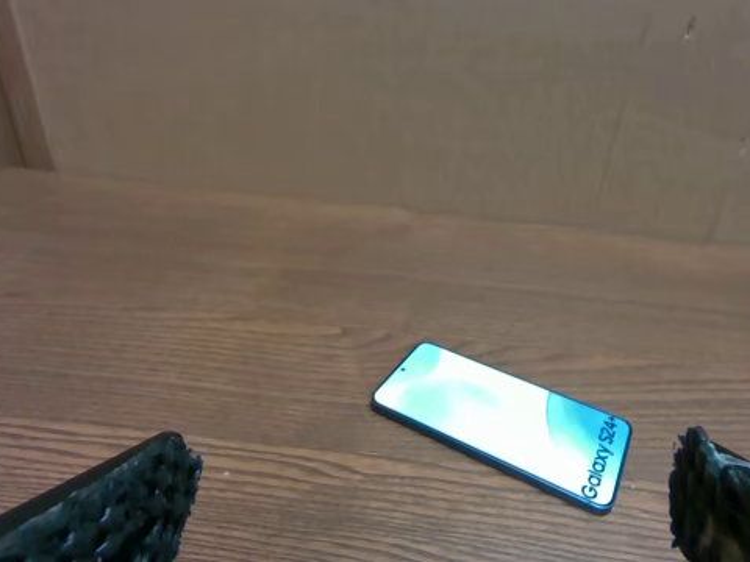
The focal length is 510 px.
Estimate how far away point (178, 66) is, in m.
0.560
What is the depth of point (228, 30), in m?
0.539
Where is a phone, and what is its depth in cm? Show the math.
Pixel: (555, 442)
Opposite edges: (392, 373), (621, 471)
Size in pixels = sqrt((621 - 392)^2 + (471 - 373)^2) = 249 px
Actual size: about 15.7 cm
Depth = focal length * actual size / size in pixels = 510 * 15.7 / 249 = 32.2 cm
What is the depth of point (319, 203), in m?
0.614
